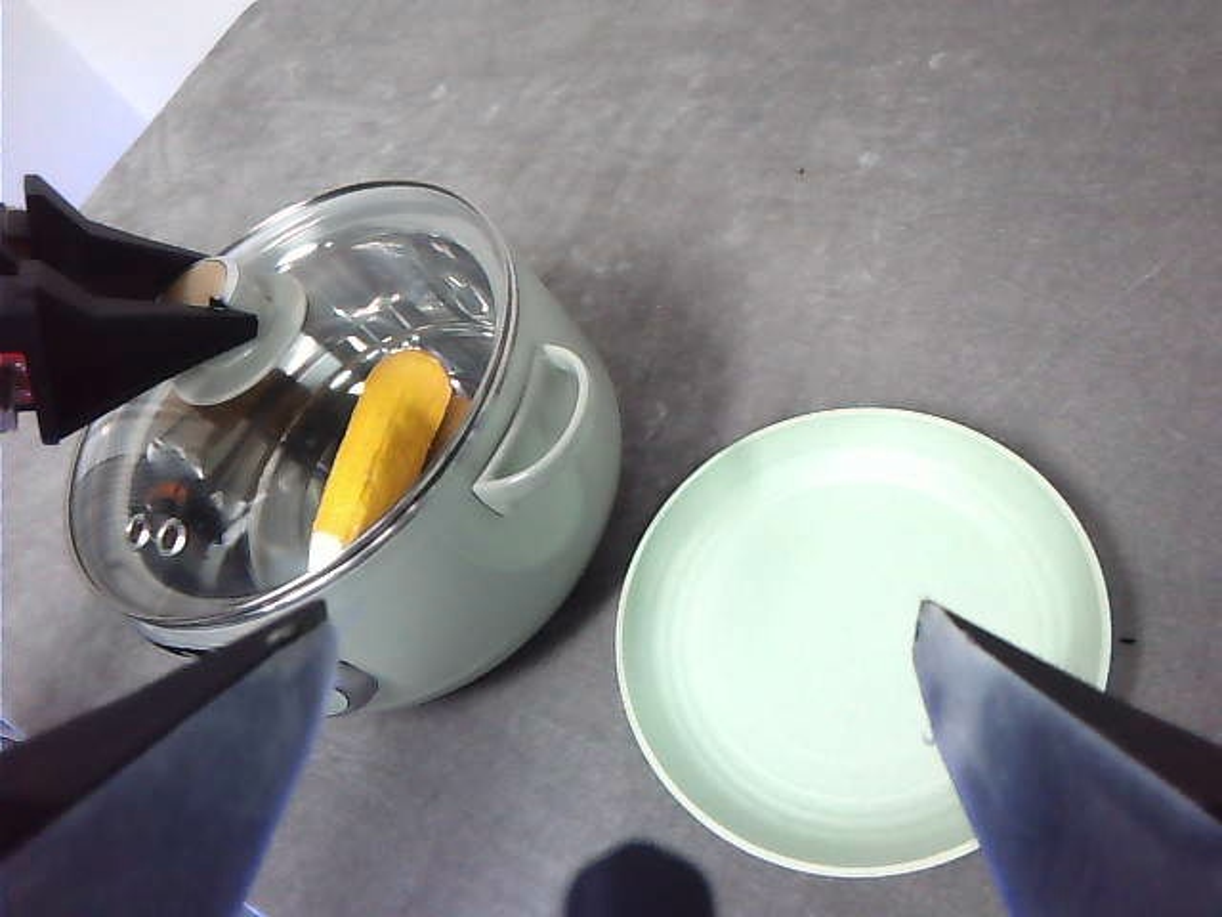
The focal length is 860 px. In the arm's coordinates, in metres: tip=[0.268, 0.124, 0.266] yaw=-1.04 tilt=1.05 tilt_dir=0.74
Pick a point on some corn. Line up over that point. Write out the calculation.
Corn: at (384, 446)
Where the gripper would land: (846, 909)
Offset right in the image: about -0.184 m
Offset up in the image: about 0.198 m
Image right, in the arm's axes = (cos(yaw), sin(yaw)) = (cos(-1.04), sin(-1.04)) = (0.506, -0.862)
Image up, in the arm's axes = (-sin(yaw), cos(yaw)) = (0.862, 0.506)
Move = offset right * image right + offset up * image up = -0.184 * (0.506, -0.862) + 0.198 * (0.862, 0.506) = (0.078, 0.259) m
Target = tip + move = (0.268, 0.124) + (0.078, 0.259) = (0.346, 0.383) m
Distance to move = sqrt(0.078^2 + 0.259^2) = 0.270 m
Lined up already (within 0.02 m)? 0.270 >= 0.02, so no
